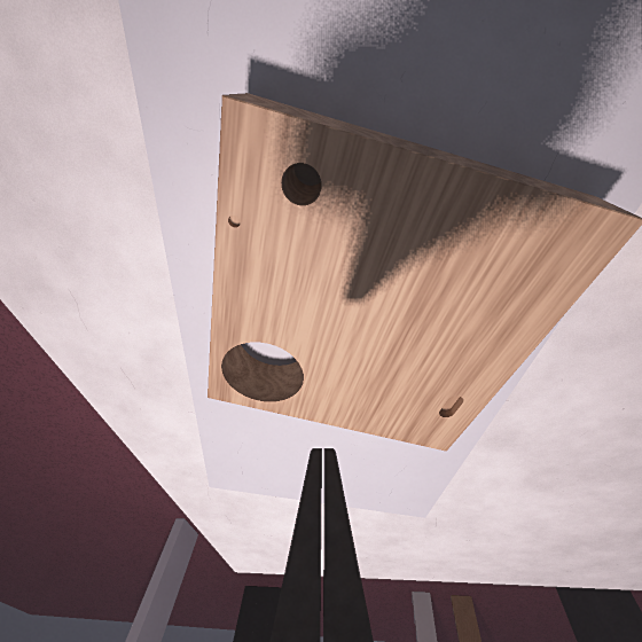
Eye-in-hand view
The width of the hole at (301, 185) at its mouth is 0.7 in.
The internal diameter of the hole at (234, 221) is 0.2 in.
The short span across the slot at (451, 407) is 0.4 in.
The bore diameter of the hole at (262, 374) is 2.1 in.
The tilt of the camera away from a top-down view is 36°.
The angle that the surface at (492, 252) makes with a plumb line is 90°.
